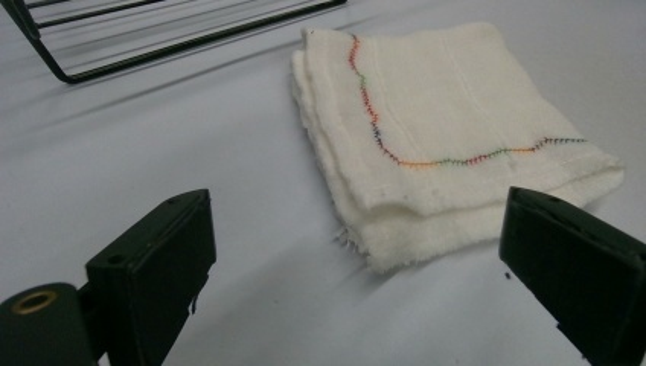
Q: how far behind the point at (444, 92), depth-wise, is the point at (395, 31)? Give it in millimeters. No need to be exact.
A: 59 mm
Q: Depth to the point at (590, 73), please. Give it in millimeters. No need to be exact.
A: 242 mm
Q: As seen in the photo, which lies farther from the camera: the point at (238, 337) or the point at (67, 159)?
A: the point at (67, 159)
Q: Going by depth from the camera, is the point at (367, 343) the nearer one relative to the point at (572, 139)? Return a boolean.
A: true
